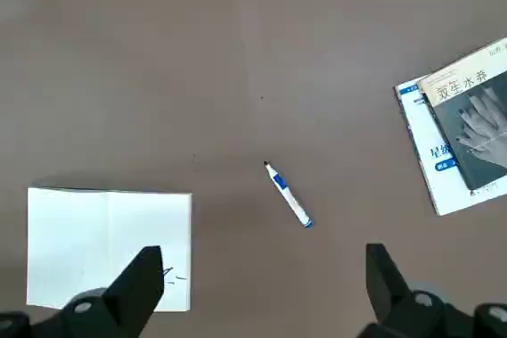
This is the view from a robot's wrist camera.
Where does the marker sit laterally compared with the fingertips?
right: 0.9 centimetres

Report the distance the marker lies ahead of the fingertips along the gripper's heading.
43.1 centimetres

